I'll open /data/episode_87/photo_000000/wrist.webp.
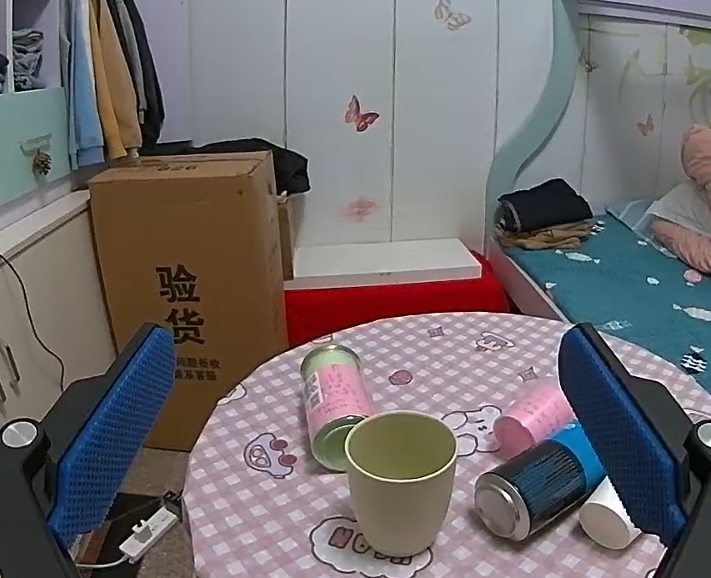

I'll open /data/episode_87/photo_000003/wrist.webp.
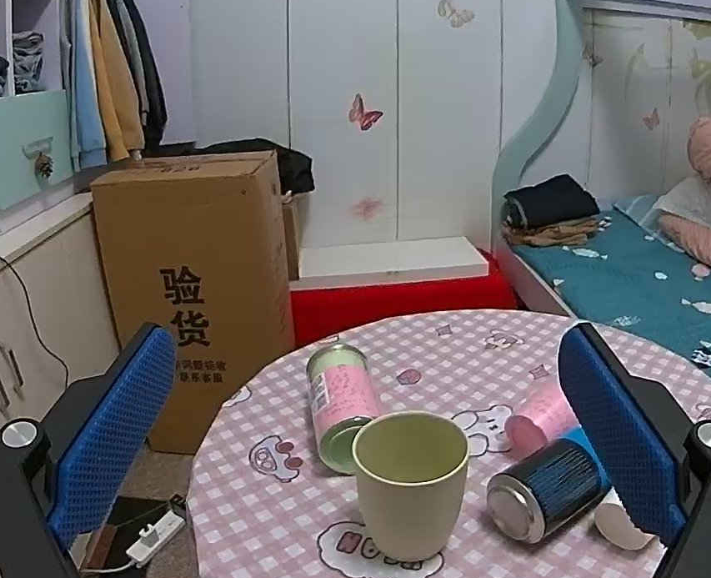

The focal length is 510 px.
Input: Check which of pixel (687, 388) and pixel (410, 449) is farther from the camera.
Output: pixel (687, 388)
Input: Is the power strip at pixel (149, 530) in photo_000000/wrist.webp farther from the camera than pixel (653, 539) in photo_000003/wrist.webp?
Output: yes
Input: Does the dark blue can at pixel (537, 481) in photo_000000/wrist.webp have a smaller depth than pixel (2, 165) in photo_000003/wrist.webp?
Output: yes
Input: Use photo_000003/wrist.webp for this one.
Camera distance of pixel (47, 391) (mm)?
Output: about 930 mm
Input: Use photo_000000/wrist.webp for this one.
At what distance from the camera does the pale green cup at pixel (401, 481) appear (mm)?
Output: about 317 mm
